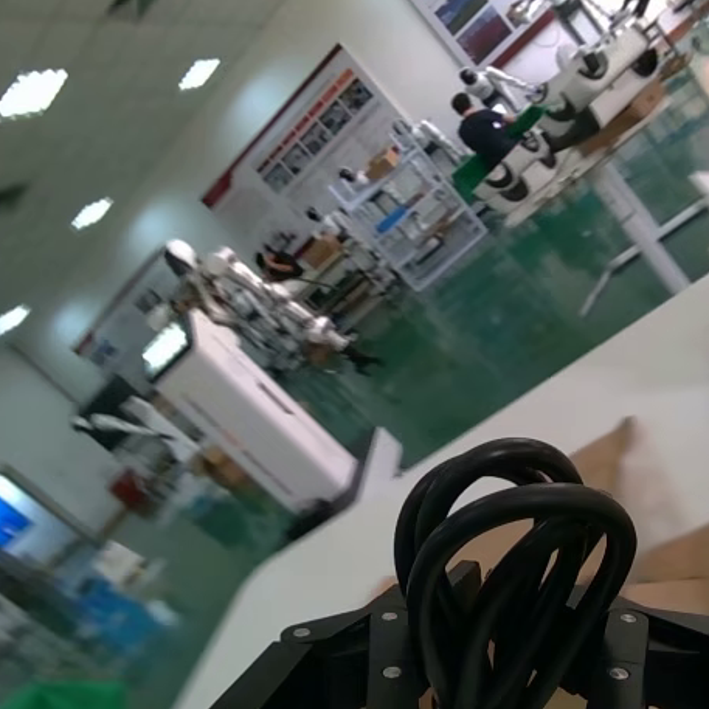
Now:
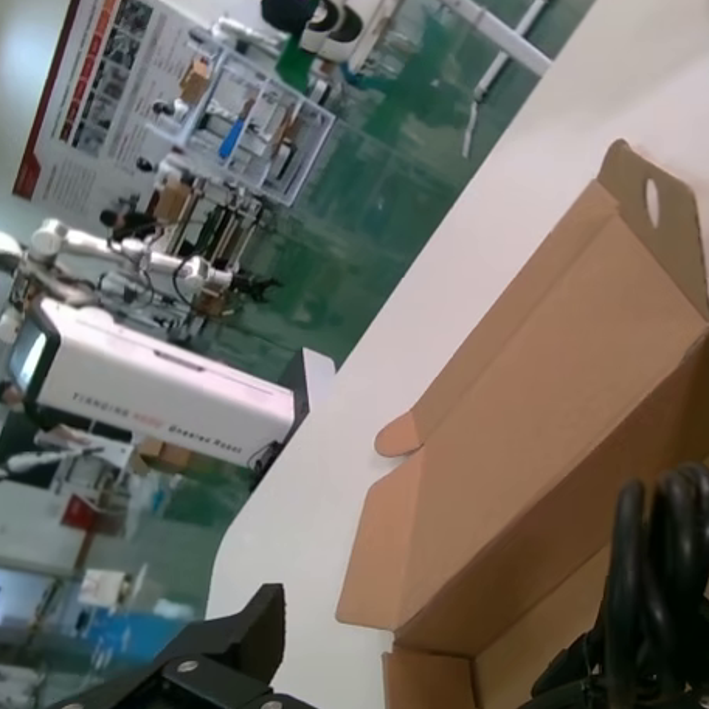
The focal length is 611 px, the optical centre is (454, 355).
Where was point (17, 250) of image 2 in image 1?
[193, 262]
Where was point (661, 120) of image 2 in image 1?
[666, 414]
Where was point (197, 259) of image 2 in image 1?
[324, 319]
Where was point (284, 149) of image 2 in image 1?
[433, 241]
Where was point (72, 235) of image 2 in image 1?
[237, 265]
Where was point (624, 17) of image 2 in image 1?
[680, 324]
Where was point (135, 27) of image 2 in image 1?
[353, 105]
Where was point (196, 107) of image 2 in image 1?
[374, 184]
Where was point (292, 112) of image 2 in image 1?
[452, 214]
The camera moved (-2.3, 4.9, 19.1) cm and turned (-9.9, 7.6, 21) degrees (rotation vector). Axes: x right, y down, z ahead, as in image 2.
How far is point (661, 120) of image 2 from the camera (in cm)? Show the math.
In image 1: (666, 414)
Lens distortion: small
Corrected for the turn = (666, 414) rotated by (9.9, -7.6, -21) degrees = (569, 247)
Shift in y = 247 − 120 = 127 px
Pixels from centre = 247 − 355 = -108 px
Depth = (focal length × move down − pixels from centre × move ahead) / shift = (611 × 4.9 − (-108) × 19.1) / 127 = (2993.9 − (-2062.8)) / 127 = 5056.7 / 127 = 39.8 cm
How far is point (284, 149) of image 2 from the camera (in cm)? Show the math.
In image 1: (433, 241)
Lens distortion: small
Corrected for the turn = (433, 241) rotated by (9.9, -7.6, -21) degrees = (287, 158)
Shift in y = 158 − 149 = 9 px, too small to triangulate
Depth by eye ≈ 574.4 cm
